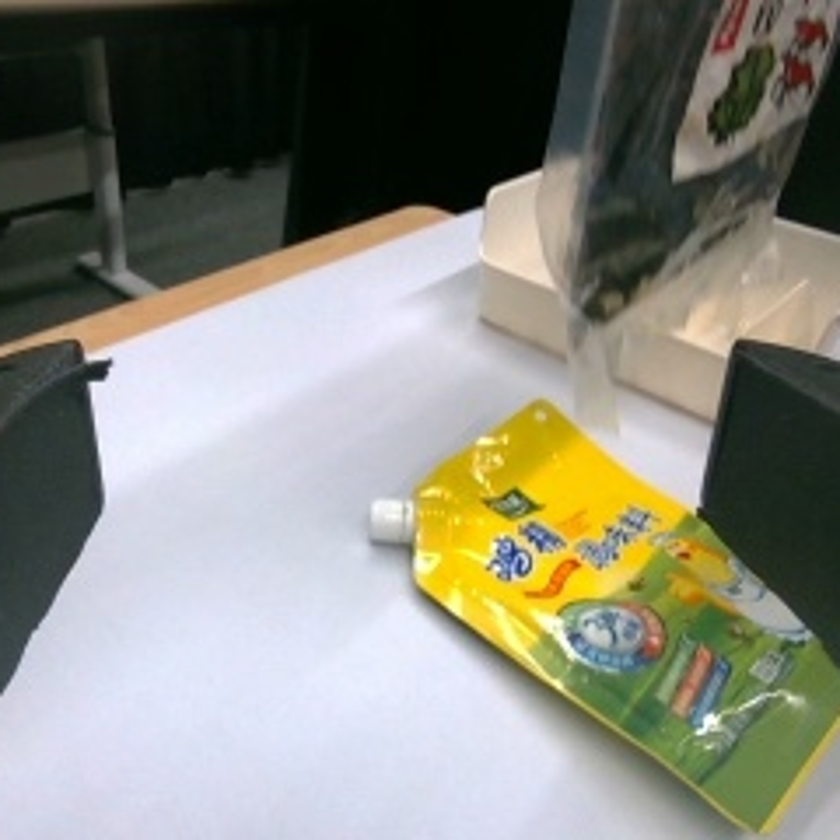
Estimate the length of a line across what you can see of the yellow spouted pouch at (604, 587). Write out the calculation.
Actual span ≈ 19.9 cm
Opposite edges: (441, 463), (820, 751)
Span in the image = √((820 - 441)² + (751 - 463)²) = 476 px
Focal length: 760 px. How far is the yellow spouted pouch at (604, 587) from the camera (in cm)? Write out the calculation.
Depth = focal length × actual span / span in the image = 760 × 19.9 / 476 = 31.8 cm
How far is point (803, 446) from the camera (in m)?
0.088
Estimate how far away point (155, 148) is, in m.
2.547
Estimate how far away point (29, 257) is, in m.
2.127
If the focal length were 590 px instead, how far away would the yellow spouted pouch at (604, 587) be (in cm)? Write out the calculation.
Depth = focal length × actual span / span in the image = 590 × 19.9 / 476 = 24.7 cm
